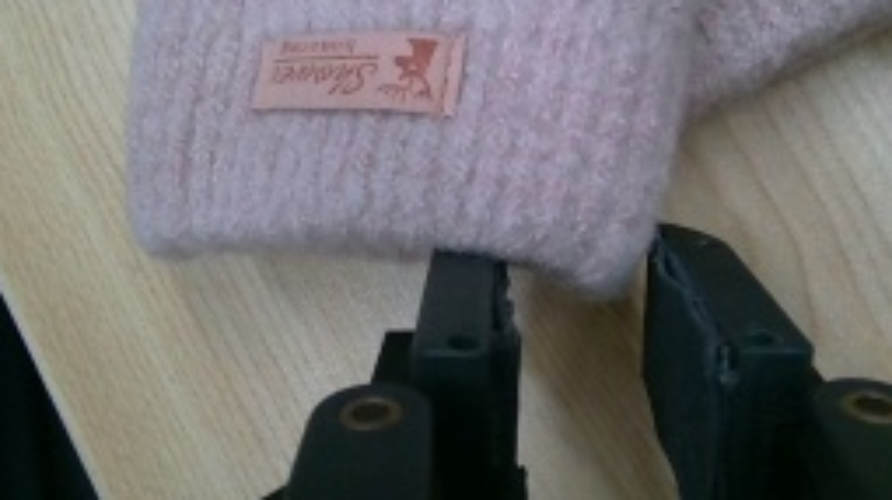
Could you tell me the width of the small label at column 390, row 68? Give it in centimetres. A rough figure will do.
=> 1 centimetre
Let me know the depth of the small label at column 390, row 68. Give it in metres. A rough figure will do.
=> 0.10 metres
